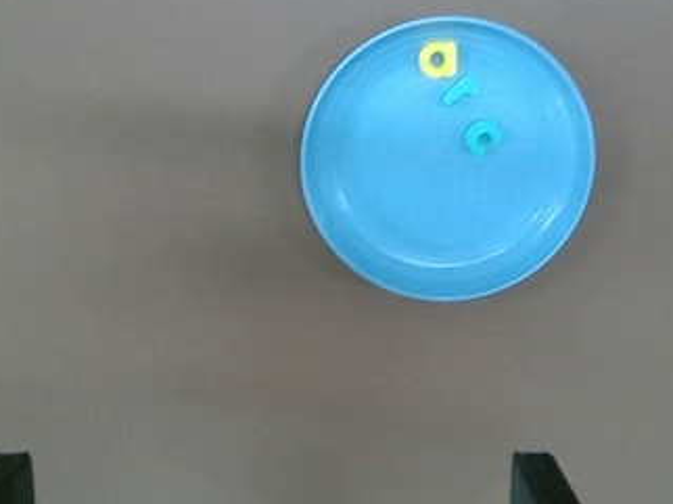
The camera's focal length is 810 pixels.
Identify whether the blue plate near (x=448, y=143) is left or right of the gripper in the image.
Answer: Right.
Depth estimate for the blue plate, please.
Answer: 564 mm.
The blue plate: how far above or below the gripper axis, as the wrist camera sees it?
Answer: Up by 41 mm.
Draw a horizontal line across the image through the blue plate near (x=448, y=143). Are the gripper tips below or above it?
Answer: Below.
